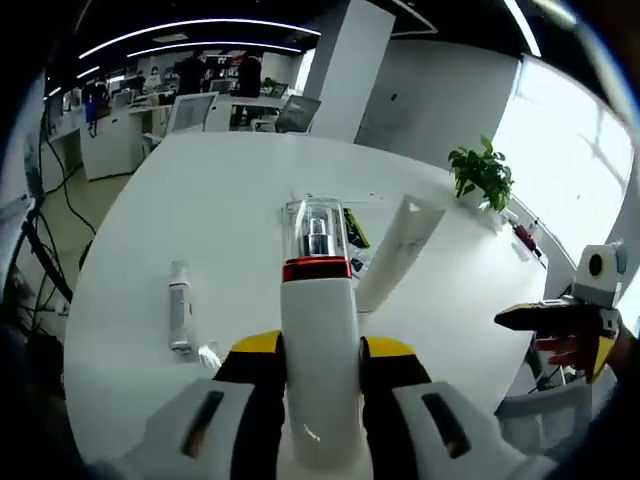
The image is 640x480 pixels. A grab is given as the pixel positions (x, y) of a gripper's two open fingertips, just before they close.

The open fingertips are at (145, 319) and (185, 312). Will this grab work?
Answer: No

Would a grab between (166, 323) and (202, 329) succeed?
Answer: Yes

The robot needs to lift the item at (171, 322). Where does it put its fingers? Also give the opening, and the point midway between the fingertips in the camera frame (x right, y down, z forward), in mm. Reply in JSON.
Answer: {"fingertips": [[164, 308], [202, 305]], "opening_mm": 53, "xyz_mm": [-174, 83, 208]}

